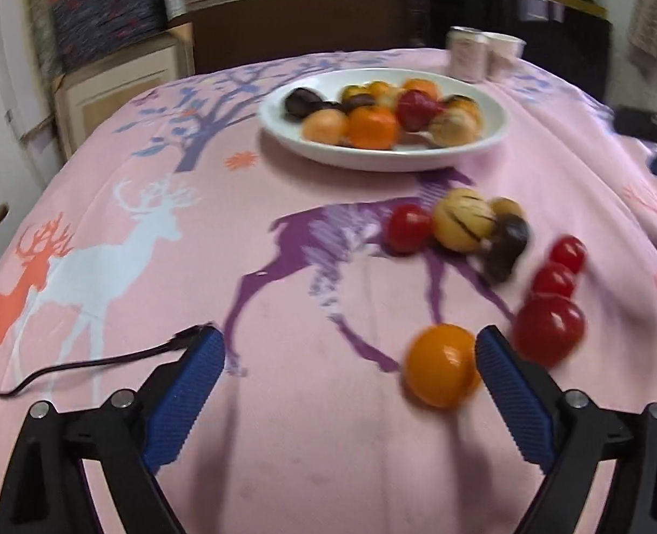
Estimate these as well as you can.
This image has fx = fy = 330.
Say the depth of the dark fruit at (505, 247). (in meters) About 0.163 meters.
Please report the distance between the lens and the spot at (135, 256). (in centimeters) About 22.0 centimeters.
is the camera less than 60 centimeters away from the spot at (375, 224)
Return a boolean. True
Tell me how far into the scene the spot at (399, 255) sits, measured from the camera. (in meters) About 0.207 meters.
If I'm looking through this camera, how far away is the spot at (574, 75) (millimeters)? About 987 millimeters.
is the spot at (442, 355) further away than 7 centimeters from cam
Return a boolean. True
